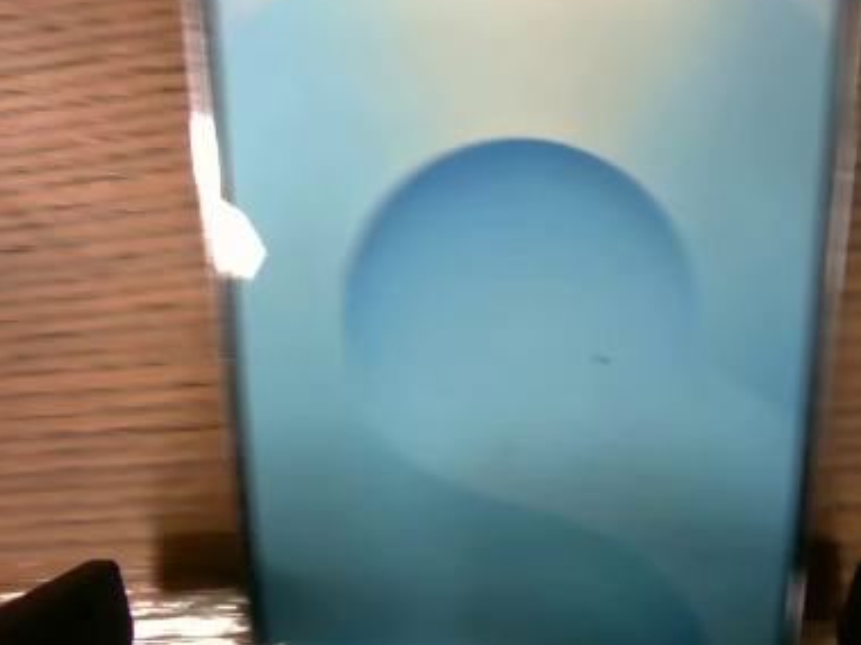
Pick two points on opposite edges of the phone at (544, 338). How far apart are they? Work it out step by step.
Physical span ≈ 7.2 cm
Opposite edges: (228, 338), (823, 338)
Span in pixels = 823 − 228 = 595 px
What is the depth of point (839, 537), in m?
0.099
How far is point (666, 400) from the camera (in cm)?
8.7
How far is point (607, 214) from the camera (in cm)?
8.2
